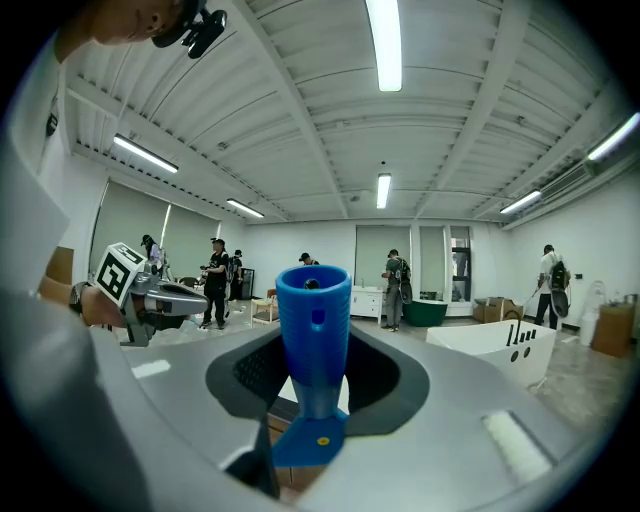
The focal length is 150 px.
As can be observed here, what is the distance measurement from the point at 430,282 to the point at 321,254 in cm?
319.7

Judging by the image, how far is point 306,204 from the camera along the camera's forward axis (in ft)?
12.887

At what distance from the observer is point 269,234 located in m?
5.128

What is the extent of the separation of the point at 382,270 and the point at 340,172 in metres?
2.816

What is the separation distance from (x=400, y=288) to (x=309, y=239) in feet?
9.638

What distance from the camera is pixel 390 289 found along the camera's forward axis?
2.927 m

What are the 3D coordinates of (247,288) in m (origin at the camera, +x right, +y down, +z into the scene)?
(-2.495, 1.300, 4.841)

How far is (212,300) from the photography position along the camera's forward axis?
230.8 centimetres

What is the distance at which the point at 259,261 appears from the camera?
5077 millimetres

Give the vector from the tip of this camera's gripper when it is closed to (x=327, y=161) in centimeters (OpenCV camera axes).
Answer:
(12.1, -139.9, 197.8)

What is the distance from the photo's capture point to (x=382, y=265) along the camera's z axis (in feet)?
13.197

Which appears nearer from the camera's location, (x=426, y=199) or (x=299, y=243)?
(x=426, y=199)

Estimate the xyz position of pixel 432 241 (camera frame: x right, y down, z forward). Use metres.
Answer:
(3.118, -0.258, 3.627)

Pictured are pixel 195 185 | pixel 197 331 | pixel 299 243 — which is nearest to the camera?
pixel 197 331

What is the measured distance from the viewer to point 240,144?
180.0cm

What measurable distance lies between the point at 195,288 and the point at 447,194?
6.600m

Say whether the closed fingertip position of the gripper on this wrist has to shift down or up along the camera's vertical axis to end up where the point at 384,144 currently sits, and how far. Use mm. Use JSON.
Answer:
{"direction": "up", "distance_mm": 1506}

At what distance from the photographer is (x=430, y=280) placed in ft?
11.557

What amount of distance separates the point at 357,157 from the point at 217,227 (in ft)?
15.843

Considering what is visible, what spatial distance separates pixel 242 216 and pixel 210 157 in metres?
3.368

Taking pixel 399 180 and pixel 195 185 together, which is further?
pixel 195 185

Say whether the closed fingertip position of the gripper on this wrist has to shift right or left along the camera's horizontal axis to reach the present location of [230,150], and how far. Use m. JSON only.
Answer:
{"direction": "left", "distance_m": 1.383}

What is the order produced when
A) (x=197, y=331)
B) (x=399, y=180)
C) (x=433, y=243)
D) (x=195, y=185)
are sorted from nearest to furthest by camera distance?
1. (x=197, y=331)
2. (x=399, y=180)
3. (x=195, y=185)
4. (x=433, y=243)

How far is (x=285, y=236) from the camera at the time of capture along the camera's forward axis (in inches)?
194.48

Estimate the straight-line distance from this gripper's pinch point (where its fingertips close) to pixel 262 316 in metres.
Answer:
2.416

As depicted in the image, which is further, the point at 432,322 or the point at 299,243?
the point at 299,243

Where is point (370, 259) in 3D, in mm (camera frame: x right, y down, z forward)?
(1432, 246, 4157)
